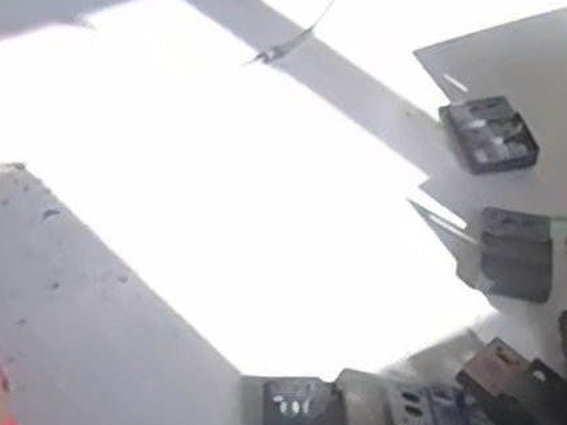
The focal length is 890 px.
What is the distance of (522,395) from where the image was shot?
918 mm

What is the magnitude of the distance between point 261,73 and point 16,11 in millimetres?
421

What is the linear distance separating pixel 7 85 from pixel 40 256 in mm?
304

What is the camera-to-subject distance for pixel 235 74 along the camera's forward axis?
1269 mm

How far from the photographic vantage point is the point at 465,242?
1058 millimetres

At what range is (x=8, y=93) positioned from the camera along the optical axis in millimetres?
1228

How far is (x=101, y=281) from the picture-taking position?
1.03 metres

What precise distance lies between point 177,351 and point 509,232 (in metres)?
0.42

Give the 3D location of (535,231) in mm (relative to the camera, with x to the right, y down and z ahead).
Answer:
(307, 23, 1074)

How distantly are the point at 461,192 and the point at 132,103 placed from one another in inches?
18.86

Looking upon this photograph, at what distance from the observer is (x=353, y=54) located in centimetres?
127.5

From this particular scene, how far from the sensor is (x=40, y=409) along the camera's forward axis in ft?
3.14

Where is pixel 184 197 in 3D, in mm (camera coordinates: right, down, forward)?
(-145, -22, 1303)

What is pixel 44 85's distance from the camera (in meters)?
1.24

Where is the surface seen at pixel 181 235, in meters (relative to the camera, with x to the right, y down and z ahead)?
(-0.149, 0.034, 1.304)

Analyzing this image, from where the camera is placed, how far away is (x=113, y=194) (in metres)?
1.29

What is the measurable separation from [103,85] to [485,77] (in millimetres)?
557
